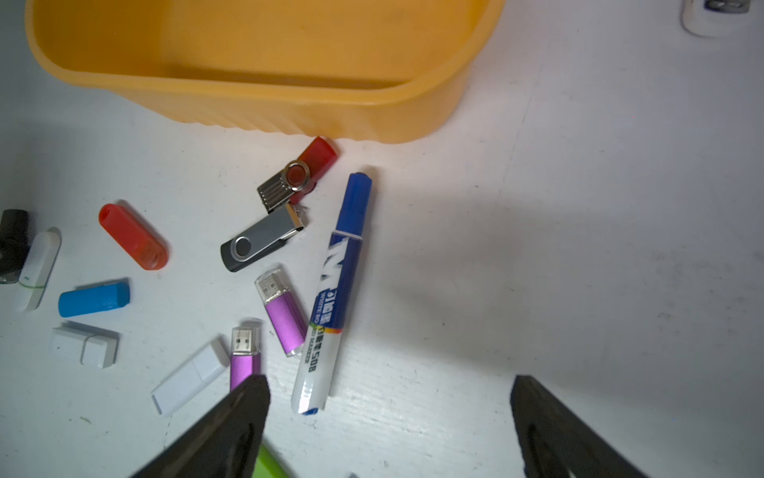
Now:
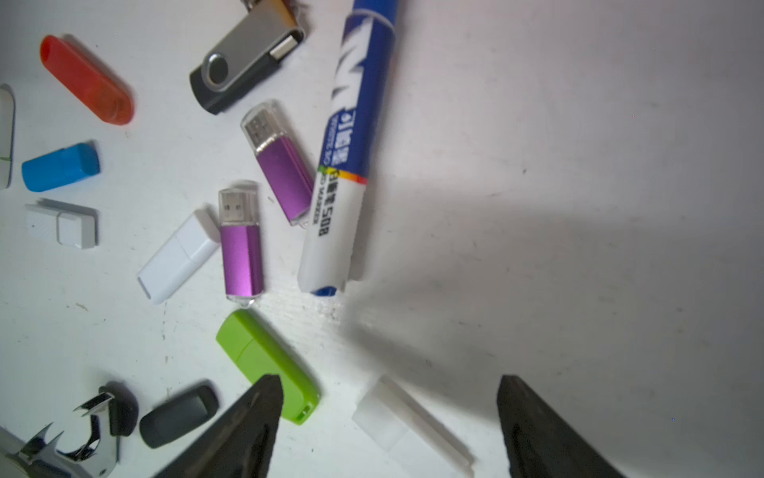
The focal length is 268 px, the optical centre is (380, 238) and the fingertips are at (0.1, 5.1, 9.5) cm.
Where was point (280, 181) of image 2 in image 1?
[281, 322]
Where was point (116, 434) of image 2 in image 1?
out of view
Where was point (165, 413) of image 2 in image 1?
out of view
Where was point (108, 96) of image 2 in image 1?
[151, 251]
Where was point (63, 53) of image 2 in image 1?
[119, 217]
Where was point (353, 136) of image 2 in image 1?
[334, 305]
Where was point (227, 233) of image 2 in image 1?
[236, 360]
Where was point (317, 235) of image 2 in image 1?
[307, 371]
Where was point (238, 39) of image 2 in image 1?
[260, 229]
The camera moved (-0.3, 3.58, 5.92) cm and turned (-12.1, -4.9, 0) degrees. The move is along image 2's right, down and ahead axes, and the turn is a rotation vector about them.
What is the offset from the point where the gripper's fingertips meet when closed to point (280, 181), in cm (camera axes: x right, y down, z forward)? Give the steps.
Same point in image 1: (281, 322)
Lens distortion: small, but non-square pixels can throw off triangulation
Estimated depth ≈ 11.4 cm
Right of the camera = (x - centre x) * depth / focal length = (280 - 380) * 11.4 / 268 = -4.3 cm
Down from the camera = (y - centre y) * depth / focal length = (181 - 238) * 11.4 / 268 = -2.4 cm
From the fingertips = (right, down, depth) - fingertips = (-4.3, -2.4, 11.4) - (0.1, 5.1, 9.5) = (-4.4, -7.5, 1.9) cm
Between the fingers? no
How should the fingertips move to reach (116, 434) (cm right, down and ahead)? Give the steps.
Same point in image 1: out of view, so can't triangulate
Estimated depth ≈ 16.1 cm
Right of the camera ≈ -16.0 cm
Down from the camera ≈ 11.0 cm
From the fingertips = (right, down, depth) - fingertips = (-16.0, 11.0, 16.1) - (0.1, 5.1, 9.5) = (-16.1, 5.9, 6.6) cm
Between the fingers? no
